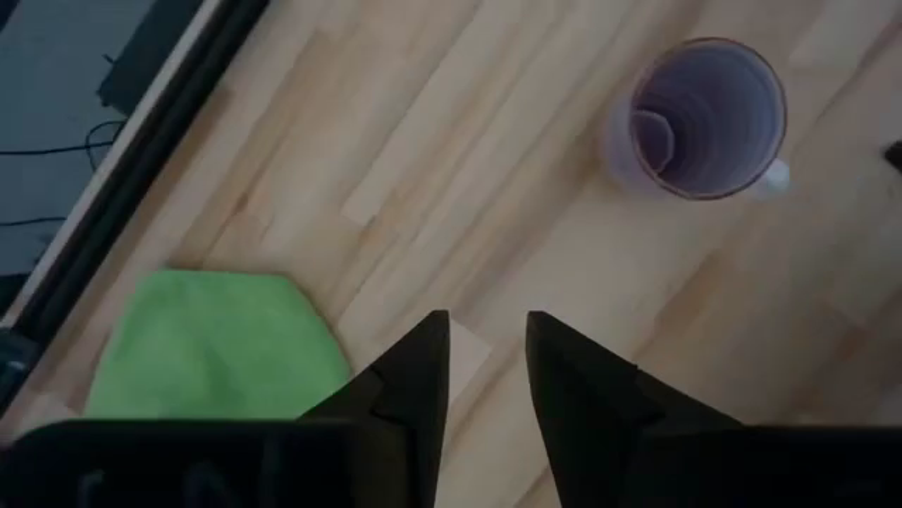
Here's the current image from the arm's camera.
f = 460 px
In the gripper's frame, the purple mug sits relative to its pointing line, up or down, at 4 cm up.
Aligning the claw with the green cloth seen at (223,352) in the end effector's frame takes 19 cm to the left and 14 cm down.
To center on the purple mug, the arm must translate right.
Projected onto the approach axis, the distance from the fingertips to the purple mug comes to 23 cm.
